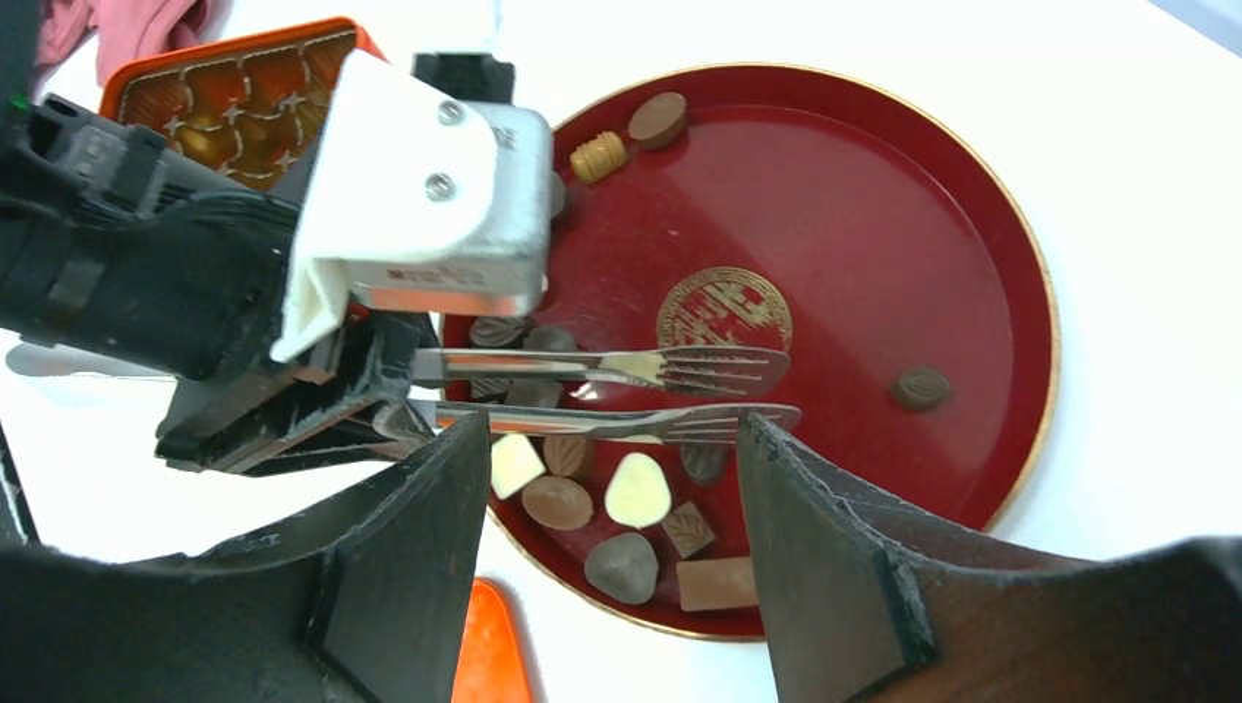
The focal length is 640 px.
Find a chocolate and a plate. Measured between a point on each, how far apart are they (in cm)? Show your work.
Chocolate: pixel (623, 567), depth: about 29.4 cm
Plate: pixel (813, 233), depth: about 34.2 cm
Offset across the image: about 19.4 cm
Depth offset = 34.2 - 29.4 = 4.8 cm
Straight-line distance = sqrt(offset across the image^2 + depth offset^2) = sqrt(19.4^2 + 4.8^2) = 20.0 cm
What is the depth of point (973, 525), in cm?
27.4
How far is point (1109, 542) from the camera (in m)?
0.278
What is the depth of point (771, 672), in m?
0.288
